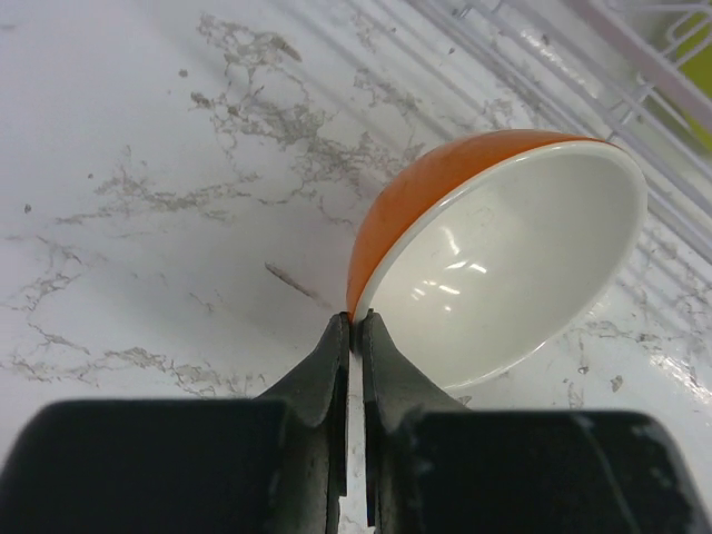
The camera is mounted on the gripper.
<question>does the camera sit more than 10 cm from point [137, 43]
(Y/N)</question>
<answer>Y</answer>
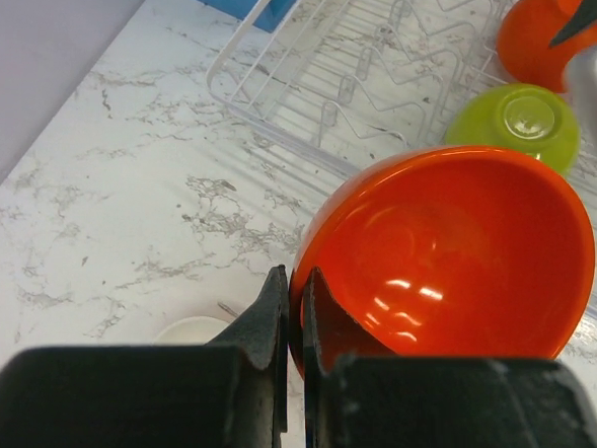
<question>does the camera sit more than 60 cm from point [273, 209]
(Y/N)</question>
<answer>N</answer>
